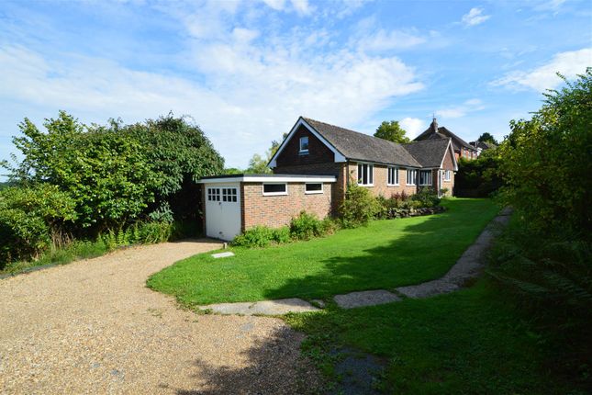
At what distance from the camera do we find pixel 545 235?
5.64m

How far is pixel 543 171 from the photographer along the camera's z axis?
237 inches

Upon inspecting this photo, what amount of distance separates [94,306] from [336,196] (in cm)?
1305

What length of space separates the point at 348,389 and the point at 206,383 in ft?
5.75

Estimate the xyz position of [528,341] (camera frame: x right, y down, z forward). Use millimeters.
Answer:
(3256, 2014, 4164)

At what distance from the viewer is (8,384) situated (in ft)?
12.7

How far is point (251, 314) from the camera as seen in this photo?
5.68 m

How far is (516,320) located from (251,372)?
418 centimetres

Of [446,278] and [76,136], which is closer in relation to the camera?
[446,278]

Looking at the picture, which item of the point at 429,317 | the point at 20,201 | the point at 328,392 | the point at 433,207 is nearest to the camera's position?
the point at 328,392

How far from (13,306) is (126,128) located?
9.91 m

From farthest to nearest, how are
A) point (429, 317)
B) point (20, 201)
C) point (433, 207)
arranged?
point (433, 207), point (20, 201), point (429, 317)

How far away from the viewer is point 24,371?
13.5 ft

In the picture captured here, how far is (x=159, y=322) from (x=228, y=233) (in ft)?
26.1

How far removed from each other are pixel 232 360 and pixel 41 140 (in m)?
13.2

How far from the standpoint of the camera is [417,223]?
53.9 ft

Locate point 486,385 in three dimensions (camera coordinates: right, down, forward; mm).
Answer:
(2191, 2154, 3408)

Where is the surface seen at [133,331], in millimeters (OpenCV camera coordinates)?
(-2835, 2331, 5184)

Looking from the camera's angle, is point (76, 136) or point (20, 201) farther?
point (76, 136)

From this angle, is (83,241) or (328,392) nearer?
(328,392)

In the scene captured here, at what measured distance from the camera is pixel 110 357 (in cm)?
439

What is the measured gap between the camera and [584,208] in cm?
556

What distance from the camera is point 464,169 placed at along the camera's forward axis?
3466cm
